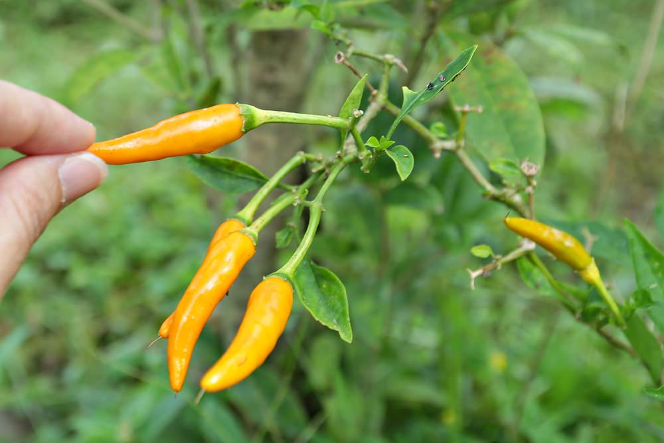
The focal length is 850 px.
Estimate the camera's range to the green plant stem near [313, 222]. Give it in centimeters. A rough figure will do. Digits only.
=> 22
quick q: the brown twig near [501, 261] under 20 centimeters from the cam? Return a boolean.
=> False
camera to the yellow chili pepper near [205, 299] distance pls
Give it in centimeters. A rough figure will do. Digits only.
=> 22
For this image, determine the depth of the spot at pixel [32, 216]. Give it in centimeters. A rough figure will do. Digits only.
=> 27
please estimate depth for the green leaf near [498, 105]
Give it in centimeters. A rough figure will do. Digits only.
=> 28
